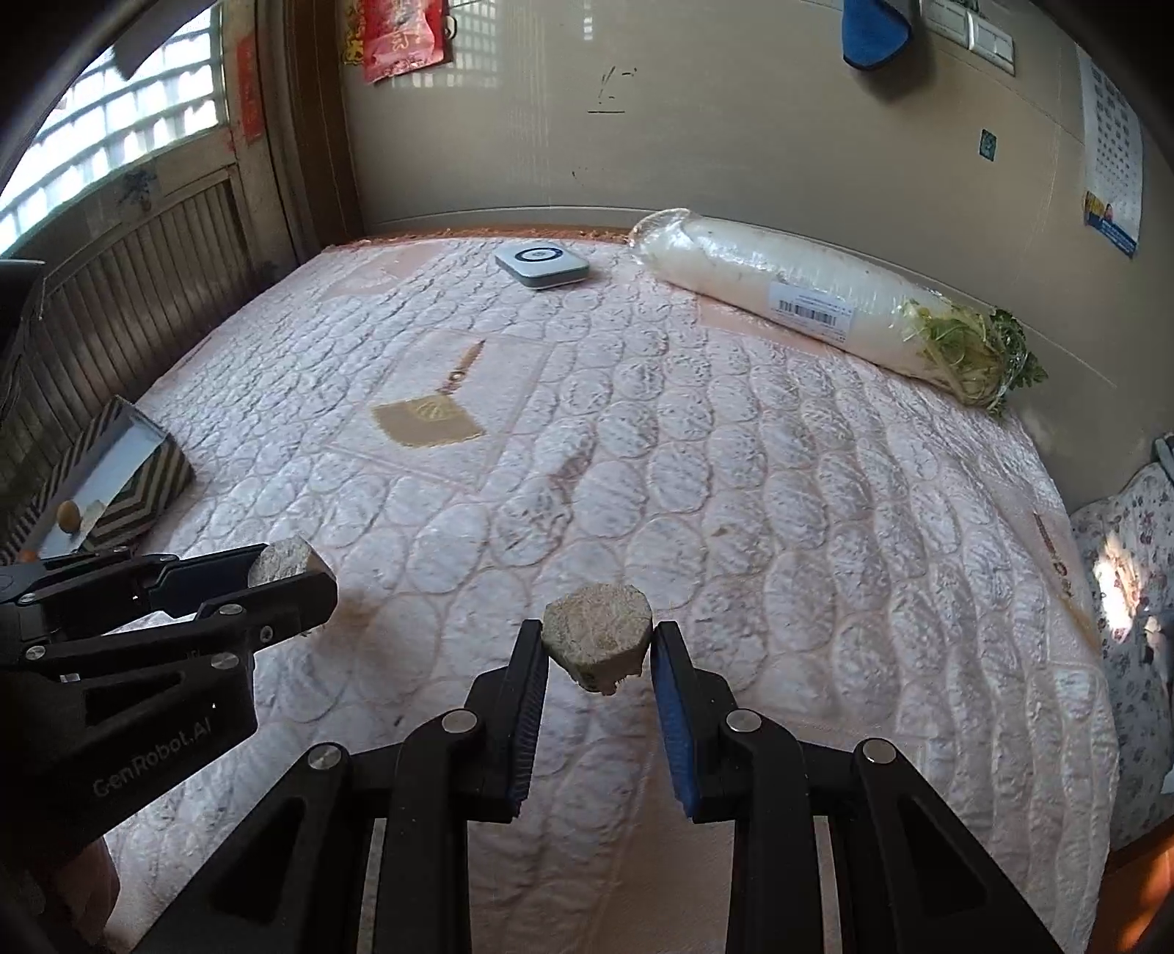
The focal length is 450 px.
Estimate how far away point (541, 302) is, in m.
0.317
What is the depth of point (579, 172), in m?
0.524
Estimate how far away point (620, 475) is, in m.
0.202
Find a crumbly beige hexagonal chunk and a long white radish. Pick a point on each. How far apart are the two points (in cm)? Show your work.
Crumbly beige hexagonal chunk: at (596, 630), depth ~ 11.2 cm
Long white radish: at (825, 293), depth ~ 24.4 cm
Offset across the image ~ 23.8 cm
Depth offset = 24.4 - 11.2 = 13.2 cm
Total distance = sqrt(offset across the image**2 + depth offset**2) = sqrt(23.8**2 + 13.2**2) = 27.2 cm
